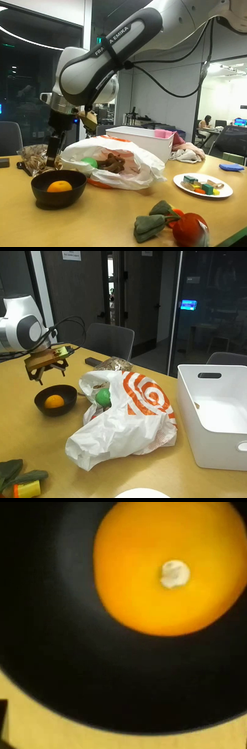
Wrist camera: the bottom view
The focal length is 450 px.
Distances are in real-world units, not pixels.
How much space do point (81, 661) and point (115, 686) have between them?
25mm

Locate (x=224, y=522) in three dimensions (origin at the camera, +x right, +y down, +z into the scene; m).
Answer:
(0.043, -0.046, 0.215)

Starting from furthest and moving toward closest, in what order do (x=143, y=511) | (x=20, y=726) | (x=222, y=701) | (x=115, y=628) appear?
(x=20, y=726) → (x=115, y=628) → (x=222, y=701) → (x=143, y=511)

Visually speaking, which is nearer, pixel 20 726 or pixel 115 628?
pixel 115 628

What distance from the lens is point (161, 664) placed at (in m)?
0.28

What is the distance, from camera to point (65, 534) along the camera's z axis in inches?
10.20

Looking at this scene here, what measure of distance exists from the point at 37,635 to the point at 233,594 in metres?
0.10

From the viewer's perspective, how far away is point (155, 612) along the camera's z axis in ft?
0.72

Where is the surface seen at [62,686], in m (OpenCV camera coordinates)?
(-0.034, 0.034, 0.247)

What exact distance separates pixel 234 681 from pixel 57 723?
0.449 ft

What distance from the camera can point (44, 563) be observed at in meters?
0.26

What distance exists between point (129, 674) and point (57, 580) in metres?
0.07

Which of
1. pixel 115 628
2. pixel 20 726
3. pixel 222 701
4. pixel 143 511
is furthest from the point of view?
pixel 20 726

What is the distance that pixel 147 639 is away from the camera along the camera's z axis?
11.29 inches

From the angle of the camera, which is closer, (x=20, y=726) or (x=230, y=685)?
(x=230, y=685)

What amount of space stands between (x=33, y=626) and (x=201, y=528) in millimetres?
103

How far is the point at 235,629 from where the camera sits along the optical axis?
0.27m

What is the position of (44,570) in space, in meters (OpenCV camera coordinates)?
(-0.046, -0.032, 0.261)

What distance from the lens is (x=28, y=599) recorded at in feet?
0.83

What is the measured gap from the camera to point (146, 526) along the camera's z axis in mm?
212

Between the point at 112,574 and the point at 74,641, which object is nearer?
the point at 112,574

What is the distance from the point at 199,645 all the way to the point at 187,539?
87mm

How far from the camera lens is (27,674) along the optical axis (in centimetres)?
23.4
